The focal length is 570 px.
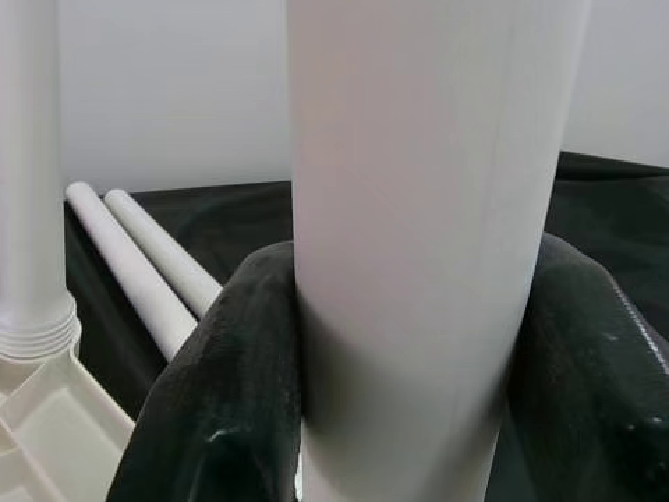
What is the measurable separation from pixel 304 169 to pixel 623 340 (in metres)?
0.041

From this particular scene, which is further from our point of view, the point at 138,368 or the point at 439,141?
the point at 138,368

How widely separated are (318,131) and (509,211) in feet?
0.076

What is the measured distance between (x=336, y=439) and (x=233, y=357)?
2.6 centimetres

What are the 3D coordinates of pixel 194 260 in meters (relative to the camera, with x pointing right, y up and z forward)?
(-0.136, -0.009, 0.563)

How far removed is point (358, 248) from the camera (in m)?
0.064

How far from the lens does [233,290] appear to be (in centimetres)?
7.6

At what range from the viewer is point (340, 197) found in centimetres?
6.4

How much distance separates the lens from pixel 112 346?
0.438m

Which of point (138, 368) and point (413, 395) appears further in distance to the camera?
point (138, 368)

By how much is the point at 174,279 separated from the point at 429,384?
1.495 feet

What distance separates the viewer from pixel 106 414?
35.2 cm

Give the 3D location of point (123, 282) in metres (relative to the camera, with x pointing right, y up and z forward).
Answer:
(-0.177, -0.026, 0.485)

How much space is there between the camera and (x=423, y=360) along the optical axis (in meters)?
0.069

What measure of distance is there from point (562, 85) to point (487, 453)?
0.054 metres

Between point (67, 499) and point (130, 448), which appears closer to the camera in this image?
point (130, 448)

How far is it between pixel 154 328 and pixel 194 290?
5.3 cm

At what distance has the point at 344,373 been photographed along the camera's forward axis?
74 mm

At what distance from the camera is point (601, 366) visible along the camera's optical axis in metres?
0.060

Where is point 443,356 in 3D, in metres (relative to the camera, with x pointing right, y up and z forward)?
(0.013, -0.013, 0.068)

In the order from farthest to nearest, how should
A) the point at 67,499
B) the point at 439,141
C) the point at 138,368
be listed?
the point at 138,368, the point at 67,499, the point at 439,141

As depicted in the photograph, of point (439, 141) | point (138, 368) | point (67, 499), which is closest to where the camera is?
point (439, 141)

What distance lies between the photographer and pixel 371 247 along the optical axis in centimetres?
6.4
